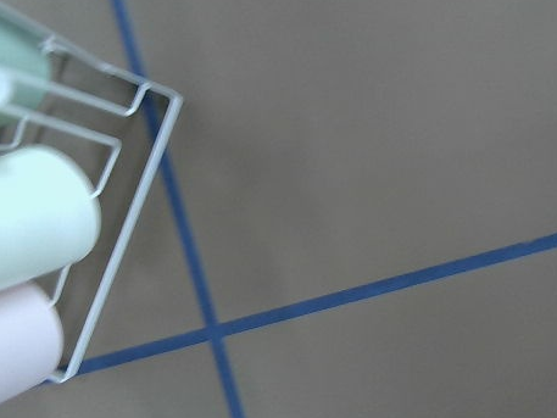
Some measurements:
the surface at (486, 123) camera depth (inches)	15.5
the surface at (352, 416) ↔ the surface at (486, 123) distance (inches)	9.0
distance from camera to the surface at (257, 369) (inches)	16.2
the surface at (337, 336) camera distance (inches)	15.9
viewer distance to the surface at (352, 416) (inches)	15.8
